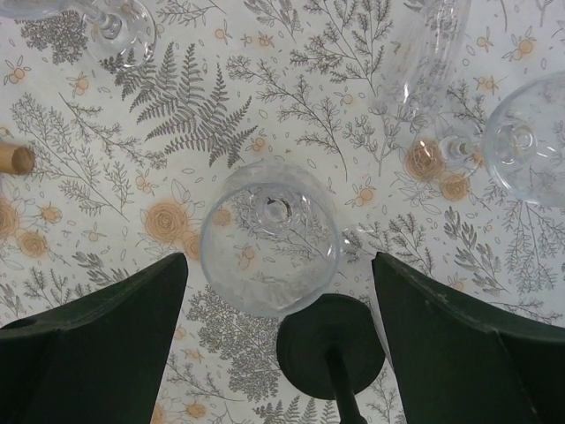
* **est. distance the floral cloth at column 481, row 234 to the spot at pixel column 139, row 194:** 35.0 cm
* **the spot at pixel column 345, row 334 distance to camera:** 35.1 cm
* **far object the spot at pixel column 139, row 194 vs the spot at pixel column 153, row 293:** the spot at pixel column 139, row 194
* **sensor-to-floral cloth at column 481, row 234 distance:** 35.3 cm
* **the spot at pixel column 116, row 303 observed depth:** 8.9 cm
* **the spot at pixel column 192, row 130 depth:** 33.6 cm
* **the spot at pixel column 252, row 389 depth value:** 38.0 cm
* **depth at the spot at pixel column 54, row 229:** 35.2 cm
